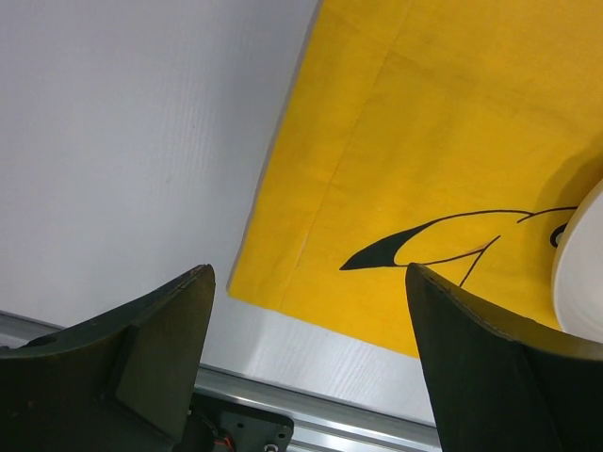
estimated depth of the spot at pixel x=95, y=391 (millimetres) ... 69
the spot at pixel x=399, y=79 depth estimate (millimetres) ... 213
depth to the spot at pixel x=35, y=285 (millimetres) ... 295
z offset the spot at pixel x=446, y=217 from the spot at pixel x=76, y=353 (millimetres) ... 185
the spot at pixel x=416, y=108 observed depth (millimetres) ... 219
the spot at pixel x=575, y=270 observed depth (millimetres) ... 250
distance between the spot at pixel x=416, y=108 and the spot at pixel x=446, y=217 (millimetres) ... 76
